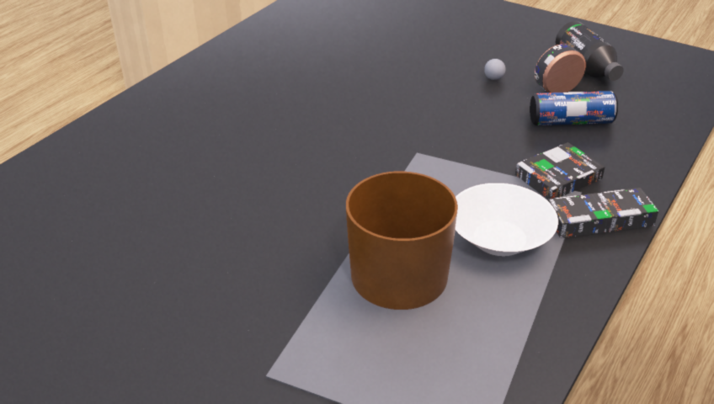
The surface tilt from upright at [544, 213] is 42°.
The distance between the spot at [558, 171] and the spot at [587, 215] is 11 cm.
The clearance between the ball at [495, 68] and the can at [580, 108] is 11 cm.
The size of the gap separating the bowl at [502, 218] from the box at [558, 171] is 5 cm.
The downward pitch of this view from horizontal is 38°.
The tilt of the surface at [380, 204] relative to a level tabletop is 88°.
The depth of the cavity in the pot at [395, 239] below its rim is 12 cm.
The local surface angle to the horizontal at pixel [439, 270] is 87°.
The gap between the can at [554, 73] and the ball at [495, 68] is 6 cm.
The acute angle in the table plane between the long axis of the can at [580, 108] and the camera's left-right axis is 2°.
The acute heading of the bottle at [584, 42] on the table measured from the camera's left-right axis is 70°.
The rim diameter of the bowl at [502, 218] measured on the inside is 14 cm.
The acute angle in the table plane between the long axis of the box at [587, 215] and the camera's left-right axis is 11°.
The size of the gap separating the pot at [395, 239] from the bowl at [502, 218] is 2 cm.
